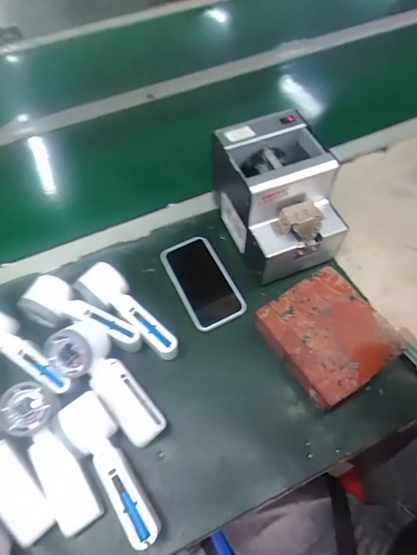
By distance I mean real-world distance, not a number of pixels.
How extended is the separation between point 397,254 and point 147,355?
39.6 centimetres

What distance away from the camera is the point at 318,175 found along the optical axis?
0.47 m

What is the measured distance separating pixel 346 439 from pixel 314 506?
0.607 ft

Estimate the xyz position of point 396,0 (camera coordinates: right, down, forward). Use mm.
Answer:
(750, -1105, 1474)

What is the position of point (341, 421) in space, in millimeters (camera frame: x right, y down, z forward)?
(158, 172, 441)

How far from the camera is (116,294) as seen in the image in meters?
0.50

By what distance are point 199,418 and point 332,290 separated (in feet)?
0.78

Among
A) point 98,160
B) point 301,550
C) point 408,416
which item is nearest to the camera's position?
point 408,416

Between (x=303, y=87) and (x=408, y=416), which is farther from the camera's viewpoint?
(x=303, y=87)

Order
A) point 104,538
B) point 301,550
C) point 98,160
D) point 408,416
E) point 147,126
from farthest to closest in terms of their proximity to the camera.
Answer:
point 98,160 > point 147,126 > point 301,550 > point 408,416 > point 104,538

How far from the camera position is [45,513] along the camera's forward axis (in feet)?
1.25

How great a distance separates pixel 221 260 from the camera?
1.833ft

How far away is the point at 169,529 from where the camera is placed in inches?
15.52

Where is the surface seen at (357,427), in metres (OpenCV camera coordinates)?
(0.176, 0.178, 0.436)

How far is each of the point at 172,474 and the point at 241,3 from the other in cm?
125.2

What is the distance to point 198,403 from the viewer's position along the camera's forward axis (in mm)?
460

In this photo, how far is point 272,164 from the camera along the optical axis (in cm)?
48.3

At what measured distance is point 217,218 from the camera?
592 millimetres

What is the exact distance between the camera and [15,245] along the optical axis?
92.5 centimetres

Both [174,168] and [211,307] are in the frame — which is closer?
[211,307]

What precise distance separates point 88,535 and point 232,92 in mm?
868

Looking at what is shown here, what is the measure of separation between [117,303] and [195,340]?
0.382 feet

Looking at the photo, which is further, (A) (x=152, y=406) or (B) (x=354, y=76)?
(B) (x=354, y=76)
